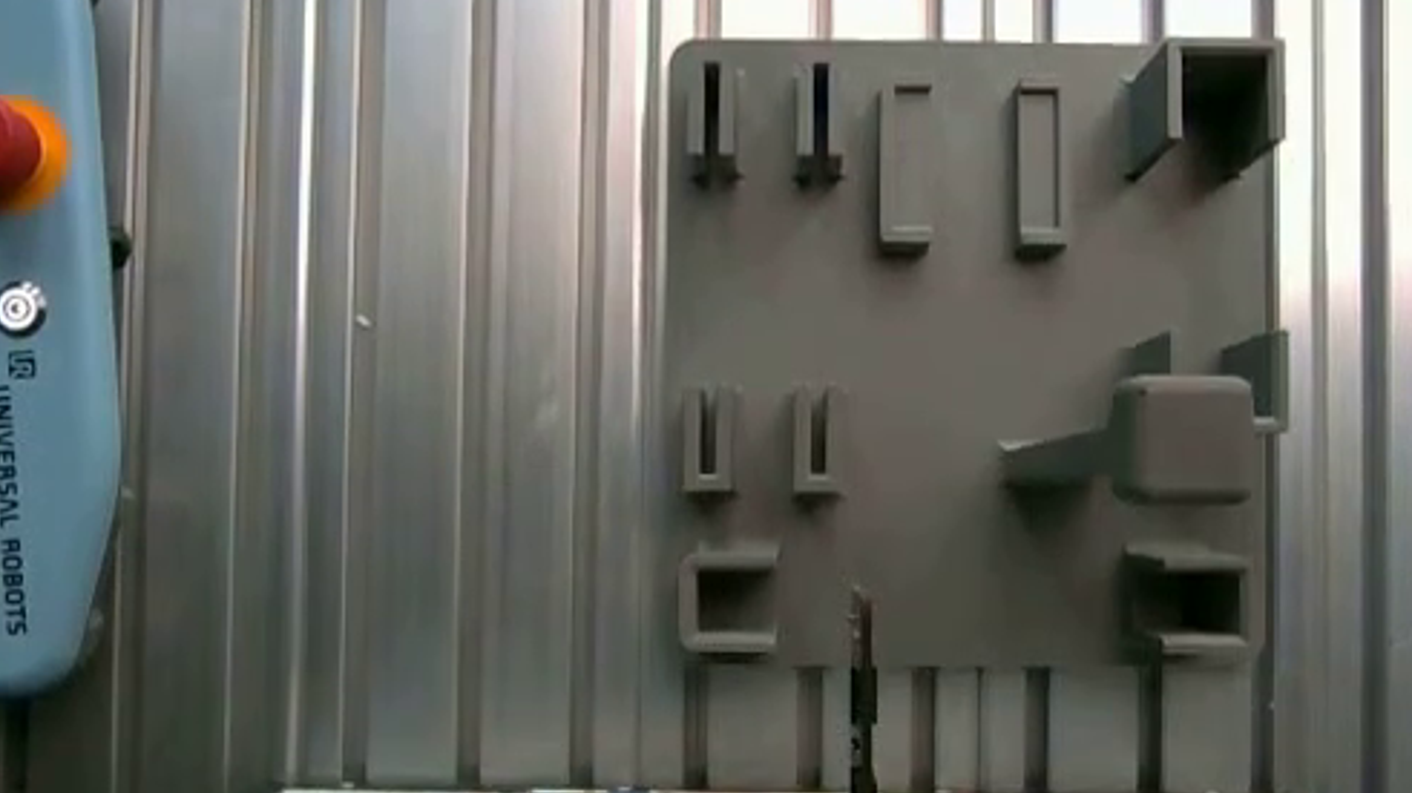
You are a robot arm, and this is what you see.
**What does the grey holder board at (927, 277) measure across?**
20.2 centimetres.

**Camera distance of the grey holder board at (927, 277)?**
39.2 centimetres.

